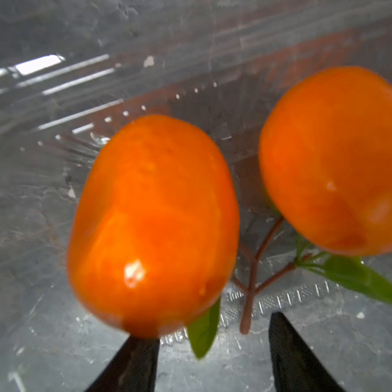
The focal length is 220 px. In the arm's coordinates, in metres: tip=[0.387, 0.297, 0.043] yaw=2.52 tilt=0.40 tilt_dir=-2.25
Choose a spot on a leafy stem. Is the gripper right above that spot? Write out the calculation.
Leafy stem: at (248, 309)
Where the gripper would land: (217, 289)
Offset right in the image ~ 0.018 m
Offset up in the image ~ -0.012 m
Image right, in the arm's axes = (cos(yaw), sin(yaw)) = (cos(2.52), sin(2.52)) = (-0.813, 0.582)
Image up, in the arm's axes = (-sin(yaw), cos(yaw)) = (-0.582, -0.813)
Move = offset right * image right + offset up * image up = 0.018 * (-0.813, 0.582) + (-0.012) * (-0.582, -0.813) = (-0.008, 0.020) m
New position = tip + move = (0.387, 0.297) + (-0.008, 0.020) = (0.379, 0.317) m
Length of the move = sqrt((-0.008)**2 + 0.020**2) = 0.022 m
Lined up (within 0.02 m)? 0.022 >= 0.02, so no
